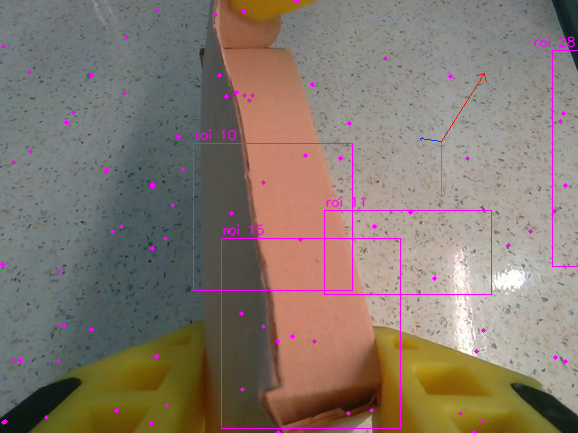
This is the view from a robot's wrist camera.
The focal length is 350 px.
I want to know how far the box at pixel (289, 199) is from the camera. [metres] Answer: 0.099 m.
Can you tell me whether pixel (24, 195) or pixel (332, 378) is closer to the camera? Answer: Pixel (332, 378).
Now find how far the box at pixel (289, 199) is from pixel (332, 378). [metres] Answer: 0.047 m.
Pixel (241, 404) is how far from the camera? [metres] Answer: 0.068 m.
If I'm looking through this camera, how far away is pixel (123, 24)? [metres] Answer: 0.336 m.
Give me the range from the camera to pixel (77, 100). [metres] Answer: 0.285 m.
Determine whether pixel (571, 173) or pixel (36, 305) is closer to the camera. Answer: Pixel (36, 305).
